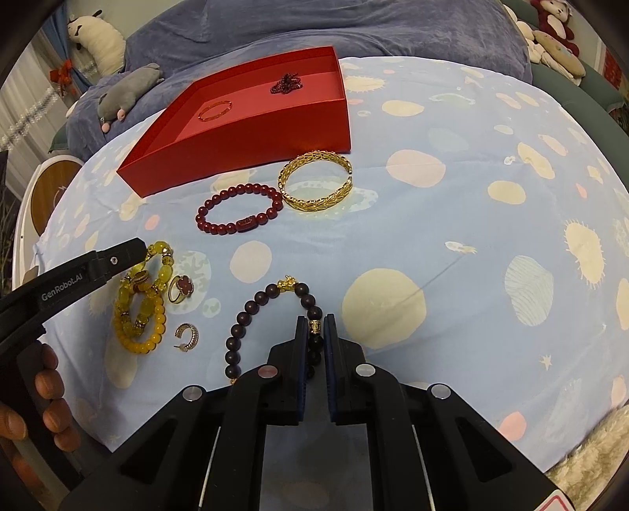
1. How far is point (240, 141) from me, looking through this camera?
The camera is 17.3 cm from point (240, 141).
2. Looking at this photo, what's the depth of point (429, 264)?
Close to 13.1 cm.
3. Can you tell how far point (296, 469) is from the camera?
Approximately 9.2 cm.
